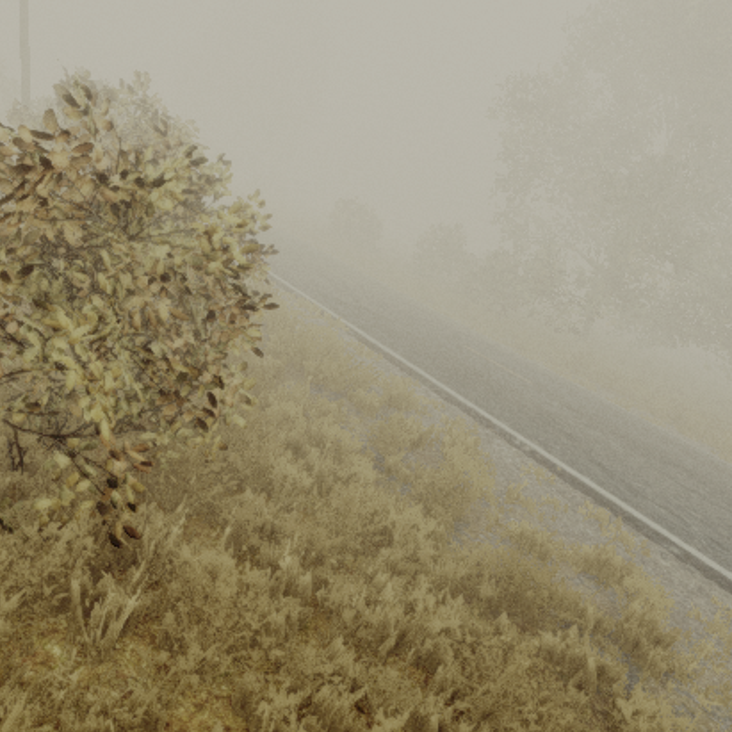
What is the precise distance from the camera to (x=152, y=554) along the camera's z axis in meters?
4.09

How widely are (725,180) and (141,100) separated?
2459cm

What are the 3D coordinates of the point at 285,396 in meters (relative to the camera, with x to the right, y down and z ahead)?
(-1.10, 0.40, 7.70)

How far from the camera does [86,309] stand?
306 centimetres

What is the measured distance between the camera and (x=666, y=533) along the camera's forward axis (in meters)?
8.03

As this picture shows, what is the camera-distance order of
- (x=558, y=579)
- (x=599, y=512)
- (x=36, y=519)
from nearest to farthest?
(x=36, y=519) < (x=558, y=579) < (x=599, y=512)

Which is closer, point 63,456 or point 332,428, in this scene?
point 63,456

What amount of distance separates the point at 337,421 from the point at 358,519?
104 inches

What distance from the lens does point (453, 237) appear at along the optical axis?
30233 millimetres

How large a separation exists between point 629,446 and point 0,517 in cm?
1077

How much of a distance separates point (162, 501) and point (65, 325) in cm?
222

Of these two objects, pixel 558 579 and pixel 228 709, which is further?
pixel 558 579

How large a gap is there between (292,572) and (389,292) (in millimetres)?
16272

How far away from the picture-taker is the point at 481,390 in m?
11.6

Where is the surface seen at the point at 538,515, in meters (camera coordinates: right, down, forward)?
(2.12, 1.84, 7.27)

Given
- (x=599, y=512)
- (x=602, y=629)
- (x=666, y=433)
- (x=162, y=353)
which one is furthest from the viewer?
(x=666, y=433)

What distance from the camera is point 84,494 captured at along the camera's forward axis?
3942 millimetres

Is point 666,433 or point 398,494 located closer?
point 398,494

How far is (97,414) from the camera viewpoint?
10.7ft

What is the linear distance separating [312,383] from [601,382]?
12965mm

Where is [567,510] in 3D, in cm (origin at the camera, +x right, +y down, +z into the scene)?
(265, 189, 778)

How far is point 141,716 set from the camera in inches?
120

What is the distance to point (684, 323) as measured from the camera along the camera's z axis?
23875mm
